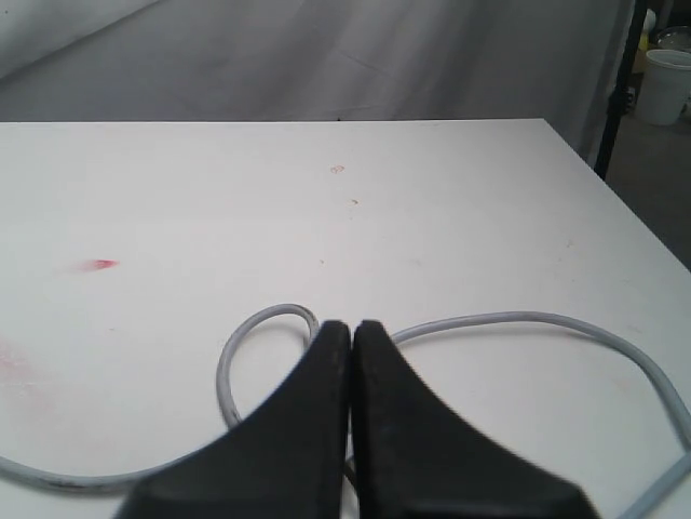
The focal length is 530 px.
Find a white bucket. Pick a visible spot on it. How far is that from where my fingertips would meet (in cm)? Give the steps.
Where the fingertips would meet: pixel (351, 386), depth: about 12.0 cm
White bucket: pixel (665, 89), depth: about 234.9 cm
Ahead = object depth - fingertip depth = 234.9 - 12.0 = 222.9 cm
Right of the fingertips: about 140.3 cm
Down from the fingertips: about -67.8 cm
Straight-line distance = sqrt(ahead^2 + right^2 + down^2) = sqrt(222.9^2 + 140.3^2 + (-67.8)^2) = 272.0 cm
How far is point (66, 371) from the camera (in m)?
0.335
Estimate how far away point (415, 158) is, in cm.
59.6
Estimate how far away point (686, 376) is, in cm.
34.5
